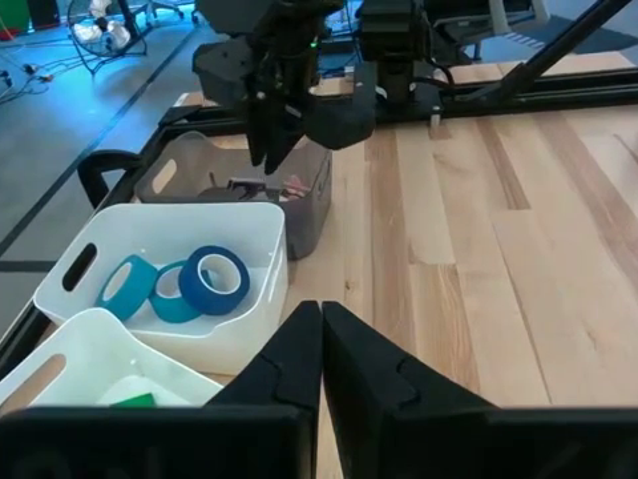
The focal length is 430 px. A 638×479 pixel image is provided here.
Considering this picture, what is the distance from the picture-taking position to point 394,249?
0.448 m

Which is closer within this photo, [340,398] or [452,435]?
[452,435]

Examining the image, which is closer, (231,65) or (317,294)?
(231,65)

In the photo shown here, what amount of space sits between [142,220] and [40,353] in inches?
6.45

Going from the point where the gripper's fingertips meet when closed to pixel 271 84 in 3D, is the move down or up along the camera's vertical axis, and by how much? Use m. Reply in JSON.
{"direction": "up", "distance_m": 0.143}

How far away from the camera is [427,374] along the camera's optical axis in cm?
6.9

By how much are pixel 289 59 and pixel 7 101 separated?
412.5 centimetres

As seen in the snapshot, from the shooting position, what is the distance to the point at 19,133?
2891 millimetres

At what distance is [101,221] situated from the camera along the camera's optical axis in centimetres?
41.2

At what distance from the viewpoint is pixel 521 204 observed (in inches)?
18.90

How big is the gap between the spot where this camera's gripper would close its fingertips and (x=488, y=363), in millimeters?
278

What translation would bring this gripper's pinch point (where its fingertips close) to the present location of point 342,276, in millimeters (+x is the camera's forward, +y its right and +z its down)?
(318, 21, 16)

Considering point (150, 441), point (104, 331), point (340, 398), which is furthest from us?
point (104, 331)

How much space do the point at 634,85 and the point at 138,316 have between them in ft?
2.256

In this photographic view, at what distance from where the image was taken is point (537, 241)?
43.7 centimetres

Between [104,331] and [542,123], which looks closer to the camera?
[104,331]

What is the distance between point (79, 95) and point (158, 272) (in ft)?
11.746

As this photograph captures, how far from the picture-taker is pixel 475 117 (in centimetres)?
63.1

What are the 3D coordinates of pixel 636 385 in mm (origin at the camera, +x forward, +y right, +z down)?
(321, 223, 103)

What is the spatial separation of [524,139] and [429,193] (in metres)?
0.167

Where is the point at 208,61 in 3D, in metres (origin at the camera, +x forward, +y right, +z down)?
(0.340, -0.089, -0.142)

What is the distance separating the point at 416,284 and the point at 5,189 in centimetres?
273.5

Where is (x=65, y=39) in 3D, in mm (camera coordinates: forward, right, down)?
(4207, -2605, -2062)

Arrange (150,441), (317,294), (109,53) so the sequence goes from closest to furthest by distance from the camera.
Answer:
(150,441) → (317,294) → (109,53)

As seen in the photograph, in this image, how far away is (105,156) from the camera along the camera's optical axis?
0.582m

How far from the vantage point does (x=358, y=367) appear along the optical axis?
0.237ft

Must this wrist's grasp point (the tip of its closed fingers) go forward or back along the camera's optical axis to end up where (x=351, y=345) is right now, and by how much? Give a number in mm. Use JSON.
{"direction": "back", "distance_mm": 30}
